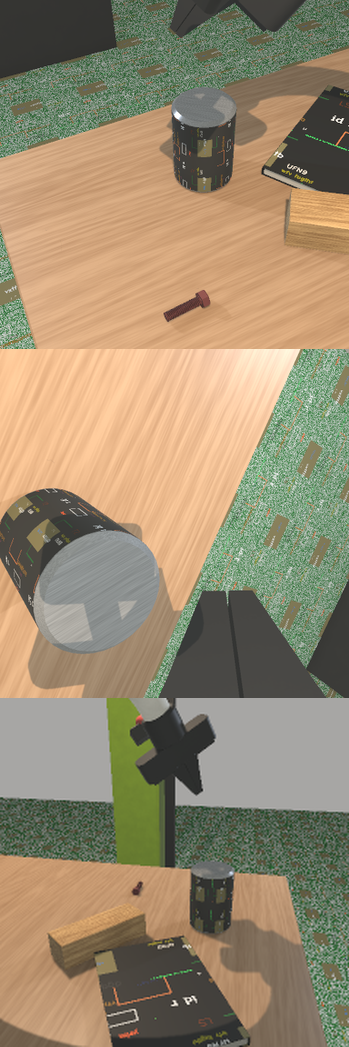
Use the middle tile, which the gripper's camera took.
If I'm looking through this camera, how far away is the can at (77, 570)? The camera is 22.5 centimeters from the can at (77, 570).
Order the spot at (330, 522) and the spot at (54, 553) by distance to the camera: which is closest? Looks like the spot at (54, 553).
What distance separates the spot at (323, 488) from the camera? Depth: 163.5 centimeters.
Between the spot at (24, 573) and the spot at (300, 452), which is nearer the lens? The spot at (24, 573).
